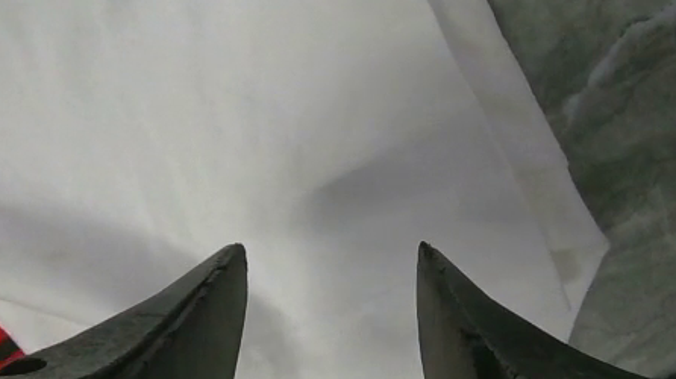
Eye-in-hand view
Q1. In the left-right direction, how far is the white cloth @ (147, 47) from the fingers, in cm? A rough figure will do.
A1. My estimate is 6 centimeters to the left.

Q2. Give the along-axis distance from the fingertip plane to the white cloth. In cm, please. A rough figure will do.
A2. 6 centimeters ahead.

